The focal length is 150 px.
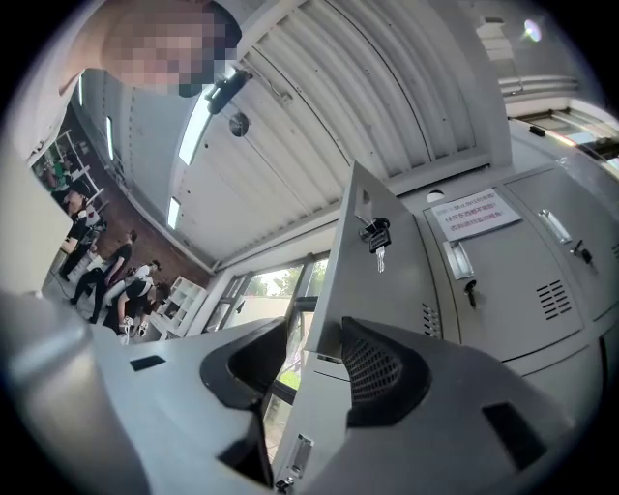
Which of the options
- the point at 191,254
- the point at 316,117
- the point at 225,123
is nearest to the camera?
the point at 316,117

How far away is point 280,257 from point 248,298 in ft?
3.19

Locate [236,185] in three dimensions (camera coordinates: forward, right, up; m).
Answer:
(1.823, -1.024, 0.850)

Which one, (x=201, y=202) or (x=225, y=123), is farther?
(x=201, y=202)

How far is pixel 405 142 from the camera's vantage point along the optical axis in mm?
1010

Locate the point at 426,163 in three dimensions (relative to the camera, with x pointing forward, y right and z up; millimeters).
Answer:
(1062, 1093, 780)

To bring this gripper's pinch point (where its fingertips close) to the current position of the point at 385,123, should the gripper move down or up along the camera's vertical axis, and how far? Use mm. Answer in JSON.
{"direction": "up", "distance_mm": 1109}

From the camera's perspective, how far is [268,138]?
4.243 feet

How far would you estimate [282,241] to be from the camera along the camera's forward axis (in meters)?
2.13

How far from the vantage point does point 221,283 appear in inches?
128.54

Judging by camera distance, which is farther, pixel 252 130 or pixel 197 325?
pixel 197 325

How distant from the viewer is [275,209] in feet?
6.53

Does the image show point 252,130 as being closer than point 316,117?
No

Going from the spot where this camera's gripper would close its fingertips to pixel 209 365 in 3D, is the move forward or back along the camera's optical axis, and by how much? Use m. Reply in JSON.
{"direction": "back", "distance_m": 0.063}

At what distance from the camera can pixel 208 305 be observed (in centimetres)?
289.4

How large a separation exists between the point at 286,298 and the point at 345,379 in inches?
64.30

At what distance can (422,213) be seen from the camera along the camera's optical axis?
1.268 ft

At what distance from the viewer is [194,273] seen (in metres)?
3.53

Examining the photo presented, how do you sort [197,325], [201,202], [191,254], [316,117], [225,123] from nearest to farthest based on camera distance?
[316,117]
[225,123]
[201,202]
[197,325]
[191,254]

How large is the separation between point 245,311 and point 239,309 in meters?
0.26

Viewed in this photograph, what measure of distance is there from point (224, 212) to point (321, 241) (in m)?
1.78

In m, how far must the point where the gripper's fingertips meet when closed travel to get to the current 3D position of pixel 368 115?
1.52

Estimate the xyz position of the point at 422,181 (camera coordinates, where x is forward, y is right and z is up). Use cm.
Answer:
(103.8, 97.9, 57.0)

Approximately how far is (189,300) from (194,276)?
3.044 feet

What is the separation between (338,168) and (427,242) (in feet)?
4.32

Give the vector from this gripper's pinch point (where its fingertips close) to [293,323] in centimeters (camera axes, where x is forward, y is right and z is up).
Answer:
(128.6, -16.5, -73.7)

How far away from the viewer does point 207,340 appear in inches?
2.17
